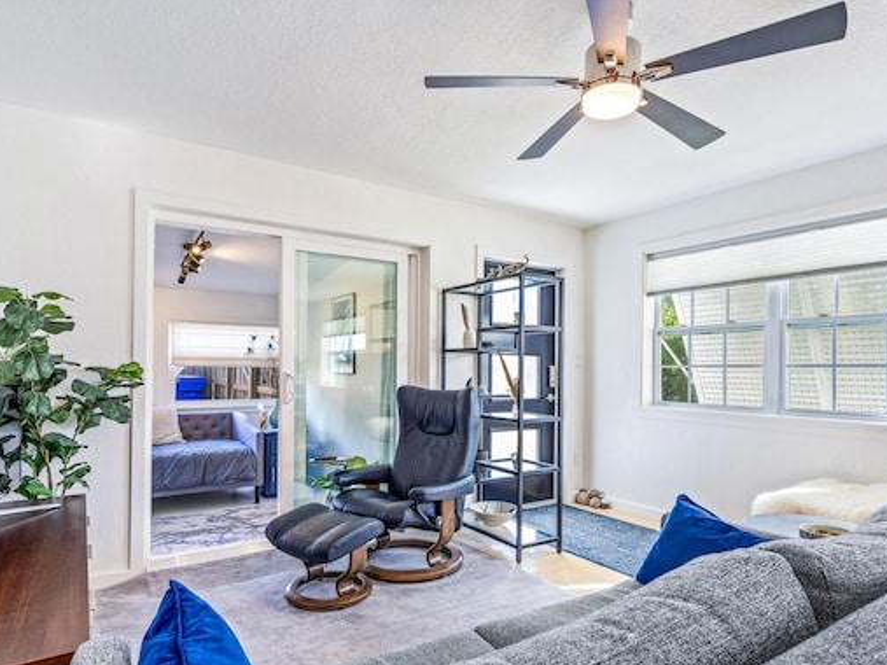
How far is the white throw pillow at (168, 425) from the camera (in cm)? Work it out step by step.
Edges: (168, 405), (168, 444)
Actual span ≈ 36.4 cm
Span in the image = 444 - 405 = 39 px
Focal length ≈ 540 px
Depth = focal length × actual span / span in the image = 540 × 36.4 / 39 = 504.0 cm
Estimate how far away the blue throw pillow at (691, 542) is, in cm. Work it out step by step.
Edges: (637, 582), (766, 536)
Actual span ≈ 39.9 cm
Span in the image = √((766 - 637)² + (582 - 536)²) = 137 px
Depth = focal length × actual span / span in the image = 540 × 39.9 / 137 = 157.3 cm
